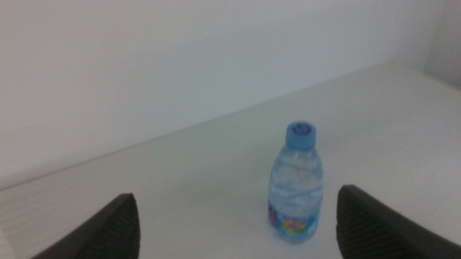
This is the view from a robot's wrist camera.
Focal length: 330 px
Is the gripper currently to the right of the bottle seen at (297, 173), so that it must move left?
No

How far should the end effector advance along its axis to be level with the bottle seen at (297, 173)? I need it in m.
0.204 m

